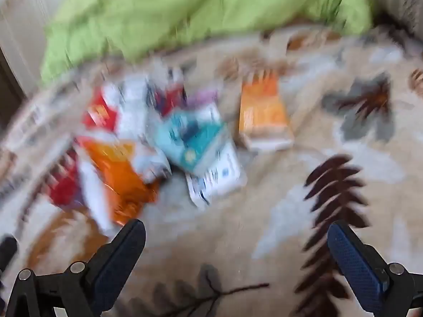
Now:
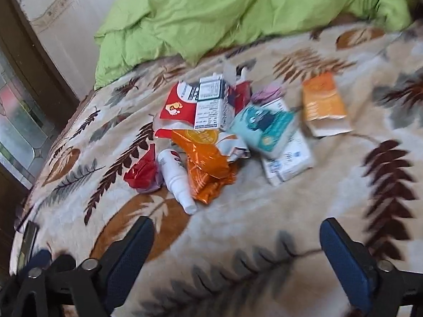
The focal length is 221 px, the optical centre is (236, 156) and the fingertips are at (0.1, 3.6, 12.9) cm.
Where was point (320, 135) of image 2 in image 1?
[256, 150]
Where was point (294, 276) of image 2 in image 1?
[220, 316]
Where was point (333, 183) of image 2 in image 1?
[268, 208]
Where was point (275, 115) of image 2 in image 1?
[201, 126]
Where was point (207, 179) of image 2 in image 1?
[121, 200]
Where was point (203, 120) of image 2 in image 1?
[126, 129]
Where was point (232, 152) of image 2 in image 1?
[148, 170]
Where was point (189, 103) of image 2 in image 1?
[113, 109]
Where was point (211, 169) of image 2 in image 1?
[124, 190]
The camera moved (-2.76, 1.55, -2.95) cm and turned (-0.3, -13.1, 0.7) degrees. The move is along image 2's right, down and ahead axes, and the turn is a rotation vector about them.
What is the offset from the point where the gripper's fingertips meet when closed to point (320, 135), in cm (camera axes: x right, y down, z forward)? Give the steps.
In image 1: (256, 150)
Lens distortion: small
Corrected for the turn = (256, 150) rotated by (0.3, 13.1, -0.7) degrees = (309, 148)
Shift in y = 148 − 135 = 13 px
Pixels from centre = 148 − 156 = -8 px
Depth = (focal length × move down − pixels from centre × move ahead) ÷ shift = (221 × 1.55 − (-8) × (-2.95)) ÷ 13 = (342.55 − 23.6) ÷ 13 = 318.95 ÷ 13 = 24.5 cm
Right of the camera ≈ 9.9 cm
Down from the camera ≈ -2.4 cm
Offset = (right, down, depth) − fingertips = (9.9, -2.4, 24.5) − (0.1, 3.6, 12.9) = (9.8, -6.0, 11.6) cm
Is that point where the fingertips would close? no
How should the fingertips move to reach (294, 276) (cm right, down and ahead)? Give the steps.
In image 1: (220, 316)
Lens distortion: too large to triangulate
Estimated depth ≈ 15.4 cm
Right of the camera ≈ 4.6 cm
Down from the camera ≈ 9.7 cm
Offset = (right, down, depth) − fingertips = (4.6, 9.7, 15.4) − (0.1, 3.6, 12.9) = (4.5, 6.1, 2.5) cm
Is that point where the fingertips would close? no
